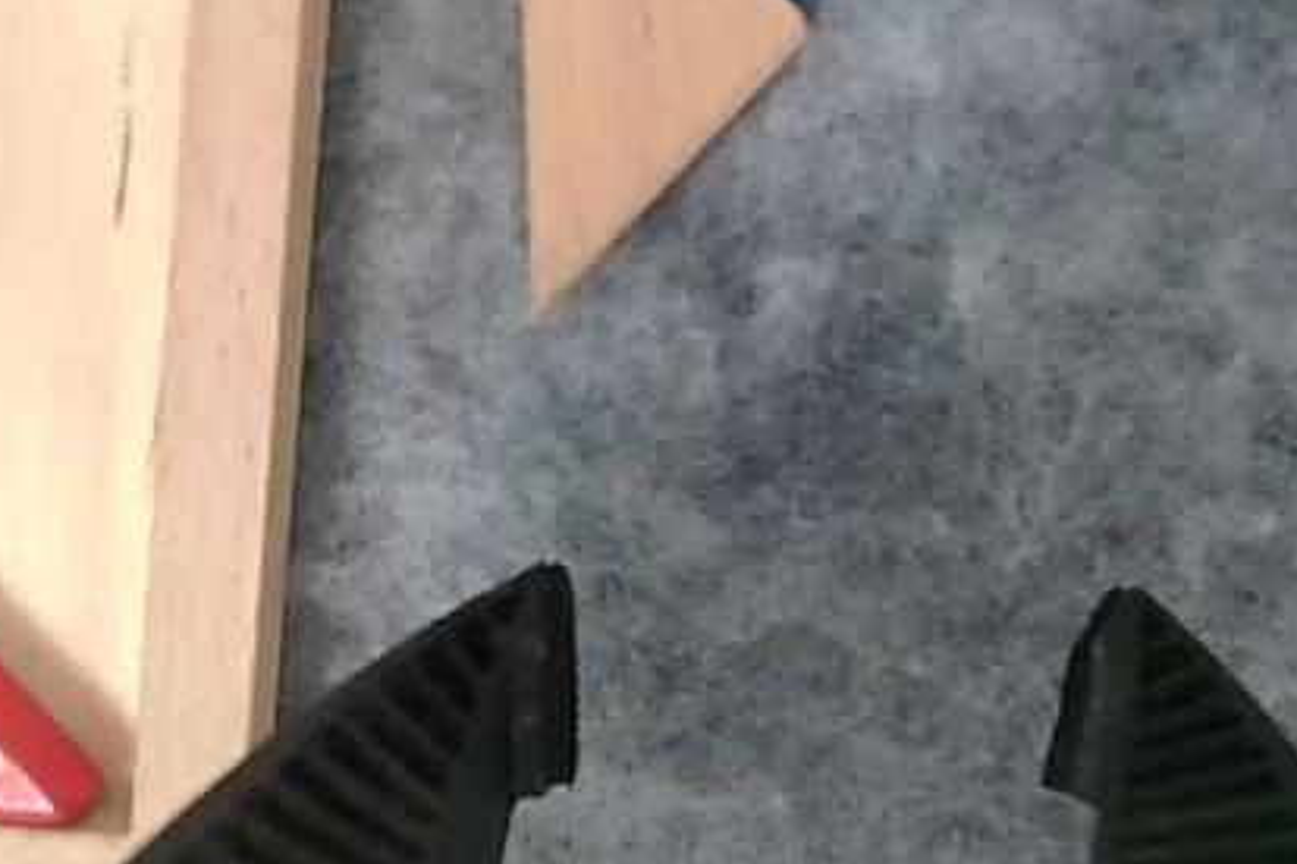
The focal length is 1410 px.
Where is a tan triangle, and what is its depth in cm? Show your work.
Location: (661, 29)
Opposite edges: (525, 29), (805, 21)
Apparent size = sqrt((805 - 525)^2 + (29 - 21)^2) = 280 px
Real size ≈ 2.4 cm
Depth = focal length * real size / apparent size = 1410 * 2.4 / 280 = 12.1 cm
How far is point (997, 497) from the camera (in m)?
0.135
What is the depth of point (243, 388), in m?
0.122
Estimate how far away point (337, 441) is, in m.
0.132
